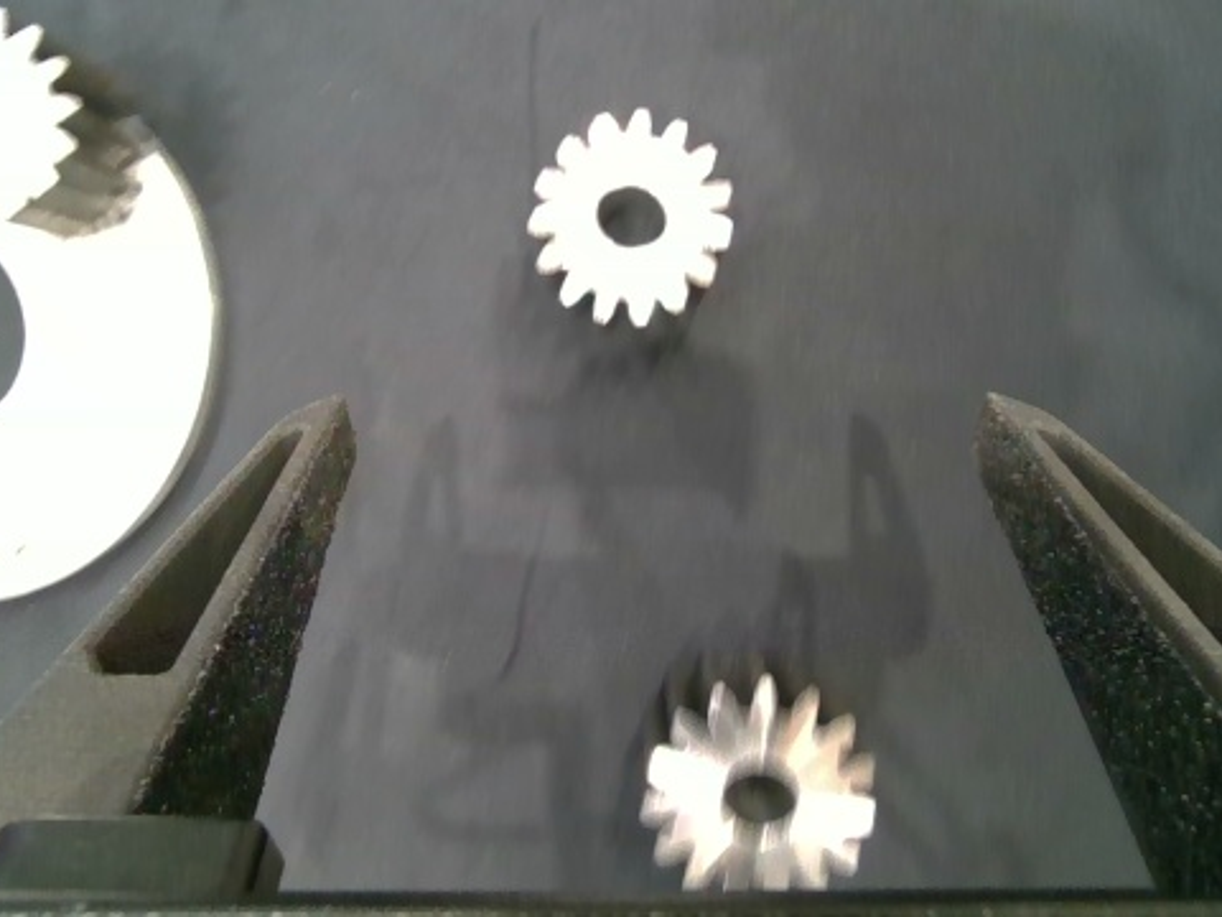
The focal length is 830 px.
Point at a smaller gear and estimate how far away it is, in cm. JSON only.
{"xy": [630, 177], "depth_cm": 17.2}
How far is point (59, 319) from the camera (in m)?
0.198
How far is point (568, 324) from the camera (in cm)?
19.7
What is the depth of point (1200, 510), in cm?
19.1
